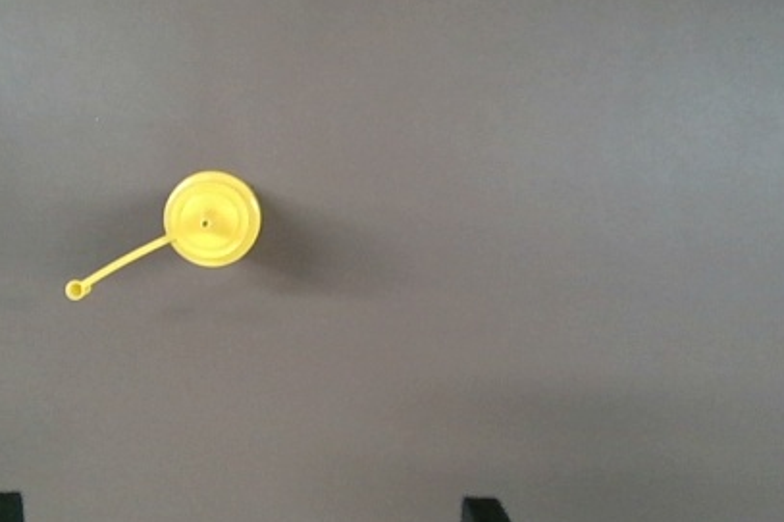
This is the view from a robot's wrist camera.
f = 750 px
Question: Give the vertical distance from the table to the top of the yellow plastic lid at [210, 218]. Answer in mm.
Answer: 155

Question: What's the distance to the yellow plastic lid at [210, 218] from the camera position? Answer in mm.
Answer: 356

